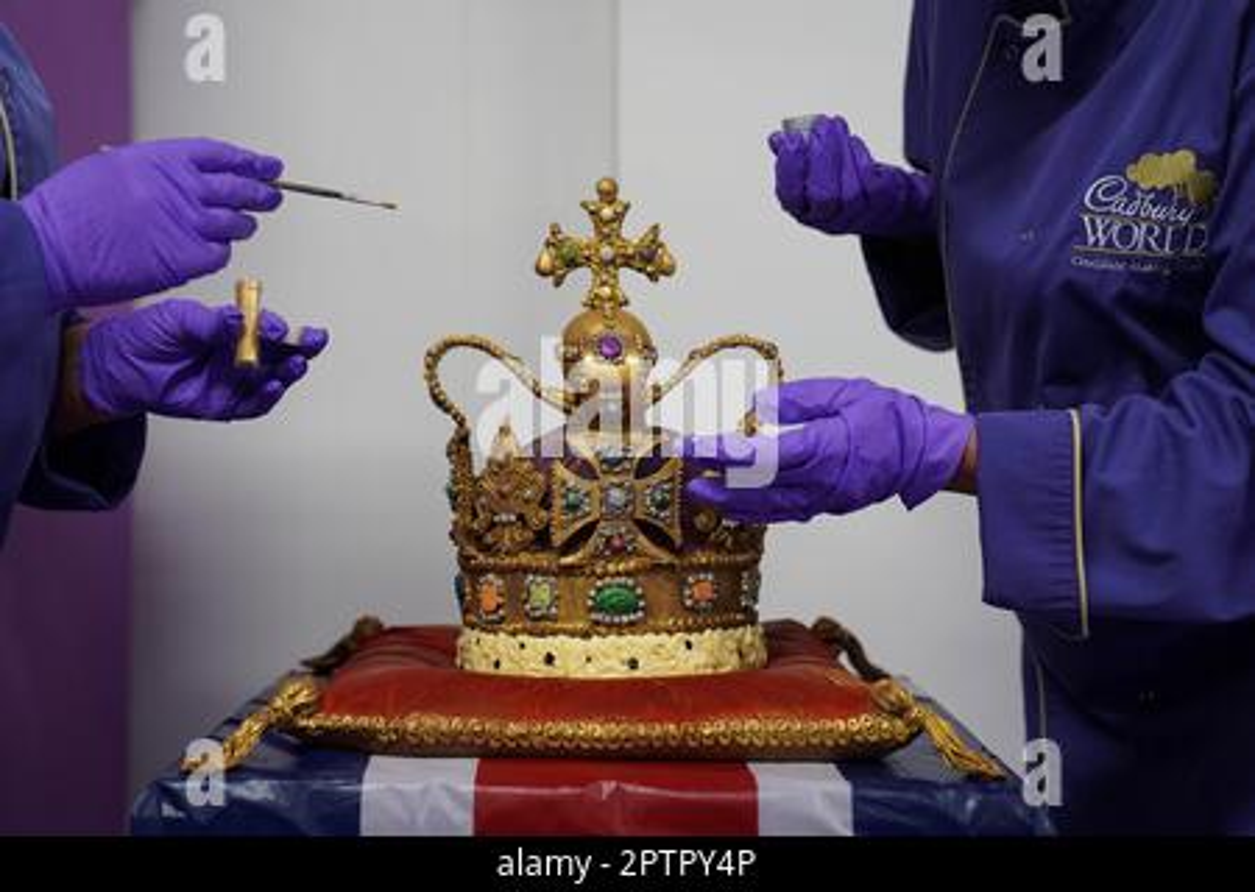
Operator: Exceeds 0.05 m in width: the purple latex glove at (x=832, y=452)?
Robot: yes
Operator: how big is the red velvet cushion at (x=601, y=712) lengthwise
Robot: 0.41 m
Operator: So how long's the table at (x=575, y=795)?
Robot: 0.60 m
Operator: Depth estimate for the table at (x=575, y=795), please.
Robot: 1.46 m
